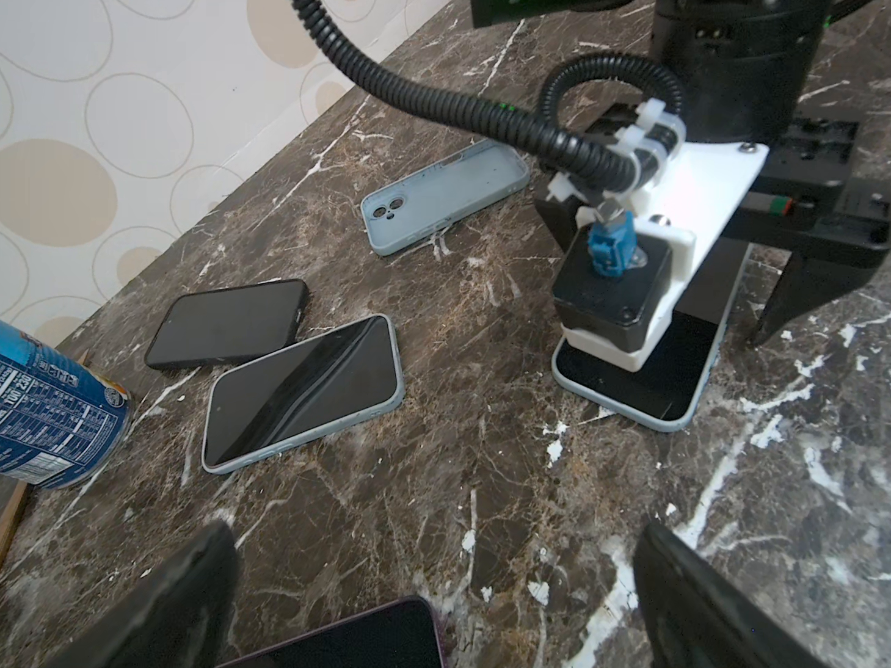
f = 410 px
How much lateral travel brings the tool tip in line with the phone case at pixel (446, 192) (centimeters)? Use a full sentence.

The lateral offset of the phone case at pixel (446, 192) from the gripper fingertips is 1.5 cm right.

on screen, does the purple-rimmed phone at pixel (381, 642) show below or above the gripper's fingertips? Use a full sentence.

In the photo, the purple-rimmed phone at pixel (381, 642) is below the gripper's fingertips.

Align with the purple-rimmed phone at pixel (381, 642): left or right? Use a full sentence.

To grasp the purple-rimmed phone at pixel (381, 642), the jaws have to slide left.

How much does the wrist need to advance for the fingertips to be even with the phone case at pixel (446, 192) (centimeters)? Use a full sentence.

Along the gripper's pointing direction, the phone case at pixel (446, 192) lies ahead of the fingertips by 31.9 cm.

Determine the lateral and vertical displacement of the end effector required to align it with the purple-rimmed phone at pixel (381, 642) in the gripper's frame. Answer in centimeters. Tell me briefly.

Move 2.4 cm left and 13.2 cm down.

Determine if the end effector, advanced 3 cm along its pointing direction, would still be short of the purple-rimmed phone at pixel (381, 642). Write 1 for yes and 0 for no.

1

